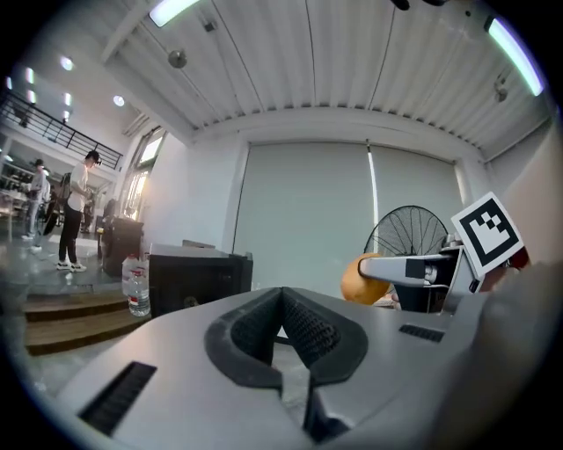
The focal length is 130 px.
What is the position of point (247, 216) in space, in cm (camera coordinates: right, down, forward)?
(-50.4, -9.3, 185.1)

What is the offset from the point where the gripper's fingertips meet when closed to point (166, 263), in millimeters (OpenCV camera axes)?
(-425, 91, 268)

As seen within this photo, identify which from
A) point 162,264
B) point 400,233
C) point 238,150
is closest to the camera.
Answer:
point 162,264

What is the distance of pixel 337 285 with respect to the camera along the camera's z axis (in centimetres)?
148.6

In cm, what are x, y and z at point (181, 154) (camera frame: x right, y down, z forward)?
(-203.4, -138.6, 211.8)

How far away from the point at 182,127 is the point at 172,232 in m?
1.866

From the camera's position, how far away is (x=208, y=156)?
1.925 m

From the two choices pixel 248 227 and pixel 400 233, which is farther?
pixel 248 227

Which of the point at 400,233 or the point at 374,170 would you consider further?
the point at 374,170

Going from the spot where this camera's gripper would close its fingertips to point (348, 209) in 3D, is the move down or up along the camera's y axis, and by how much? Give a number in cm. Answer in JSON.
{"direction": "up", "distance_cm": 22.5}

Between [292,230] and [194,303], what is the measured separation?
130.0 centimetres

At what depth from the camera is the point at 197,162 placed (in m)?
1.961

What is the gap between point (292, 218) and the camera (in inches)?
67.57

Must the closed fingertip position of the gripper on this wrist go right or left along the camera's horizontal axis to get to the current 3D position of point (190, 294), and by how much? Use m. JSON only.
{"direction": "left", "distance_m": 0.551}

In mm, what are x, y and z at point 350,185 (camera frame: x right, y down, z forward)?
(887, -504, 1615)

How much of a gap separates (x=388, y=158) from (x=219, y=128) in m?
2.717

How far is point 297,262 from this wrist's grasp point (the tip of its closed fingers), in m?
1.588

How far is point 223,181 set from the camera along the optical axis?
176.2 centimetres

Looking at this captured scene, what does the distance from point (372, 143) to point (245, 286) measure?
2350 millimetres

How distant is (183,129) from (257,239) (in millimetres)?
2377

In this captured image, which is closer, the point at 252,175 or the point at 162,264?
the point at 162,264

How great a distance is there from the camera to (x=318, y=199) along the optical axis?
5.506ft

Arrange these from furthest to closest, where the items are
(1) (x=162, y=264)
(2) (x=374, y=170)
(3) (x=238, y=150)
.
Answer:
1. (3) (x=238, y=150)
2. (2) (x=374, y=170)
3. (1) (x=162, y=264)

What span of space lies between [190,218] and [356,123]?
2.755 metres

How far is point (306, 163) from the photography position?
1.782 m

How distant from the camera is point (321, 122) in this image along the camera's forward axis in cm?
153.3

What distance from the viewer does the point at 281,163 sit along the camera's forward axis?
1.858 m
